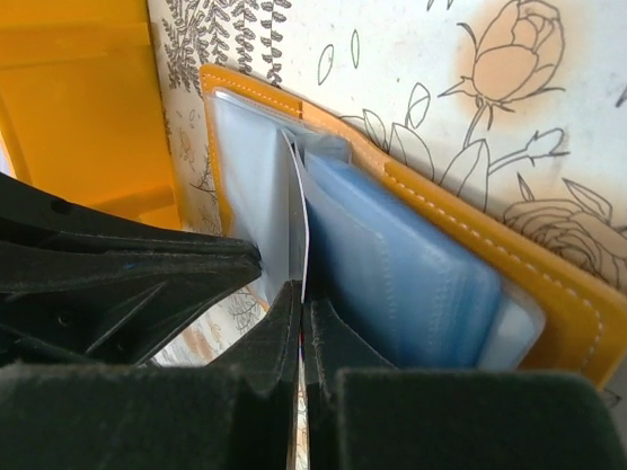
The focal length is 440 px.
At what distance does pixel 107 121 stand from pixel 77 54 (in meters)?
0.035

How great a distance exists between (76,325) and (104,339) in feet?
0.042

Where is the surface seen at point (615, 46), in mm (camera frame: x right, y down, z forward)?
(46, -29, 68)

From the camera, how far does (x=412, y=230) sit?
0.097m

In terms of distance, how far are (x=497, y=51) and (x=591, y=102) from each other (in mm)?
20

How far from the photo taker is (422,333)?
0.326ft

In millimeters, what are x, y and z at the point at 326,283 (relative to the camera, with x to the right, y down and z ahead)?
(4, 14, 129)

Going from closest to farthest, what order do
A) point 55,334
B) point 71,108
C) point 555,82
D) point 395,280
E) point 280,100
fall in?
point 555,82, point 395,280, point 280,100, point 55,334, point 71,108

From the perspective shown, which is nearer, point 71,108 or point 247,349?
point 247,349

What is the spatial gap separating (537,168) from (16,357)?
19.4 centimetres

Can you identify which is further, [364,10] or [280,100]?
[280,100]

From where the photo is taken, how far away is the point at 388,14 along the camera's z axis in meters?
0.100

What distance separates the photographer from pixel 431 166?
0.341ft

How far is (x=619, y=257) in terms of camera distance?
7.7 cm

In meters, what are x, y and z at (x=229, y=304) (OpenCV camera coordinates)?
(-0.049, 0.040, 0.256)

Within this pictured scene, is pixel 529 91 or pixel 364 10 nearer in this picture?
pixel 529 91

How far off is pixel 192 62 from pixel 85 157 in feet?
0.262

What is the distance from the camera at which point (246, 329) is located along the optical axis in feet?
0.806

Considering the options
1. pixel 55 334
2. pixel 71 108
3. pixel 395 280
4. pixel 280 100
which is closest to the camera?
pixel 395 280

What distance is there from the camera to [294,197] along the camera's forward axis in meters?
0.139

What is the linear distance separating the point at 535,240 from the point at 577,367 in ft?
0.082

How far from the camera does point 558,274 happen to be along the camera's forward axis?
0.267 feet

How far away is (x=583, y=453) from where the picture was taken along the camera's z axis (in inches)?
1.20
